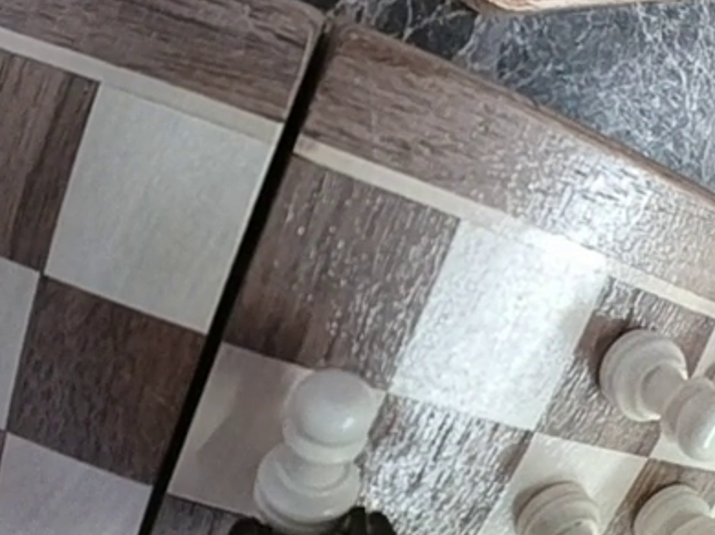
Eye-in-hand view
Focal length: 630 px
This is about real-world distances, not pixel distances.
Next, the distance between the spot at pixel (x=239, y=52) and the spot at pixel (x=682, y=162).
About 10.1 cm
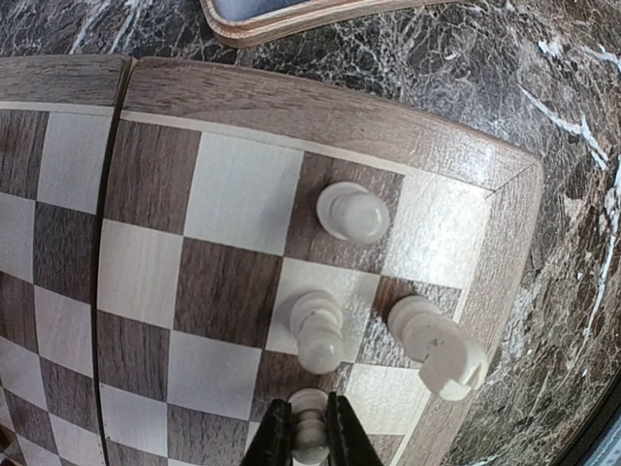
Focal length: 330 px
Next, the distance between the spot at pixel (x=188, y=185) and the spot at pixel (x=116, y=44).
About 7.8 cm
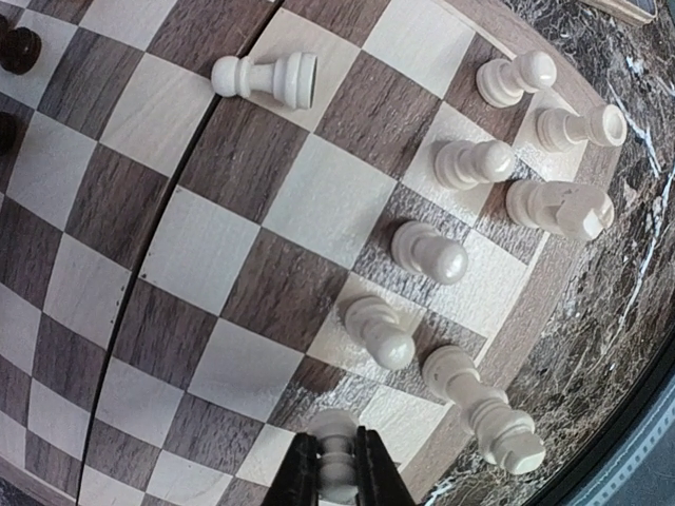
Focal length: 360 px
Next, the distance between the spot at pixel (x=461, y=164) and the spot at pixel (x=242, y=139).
About 6.2 cm
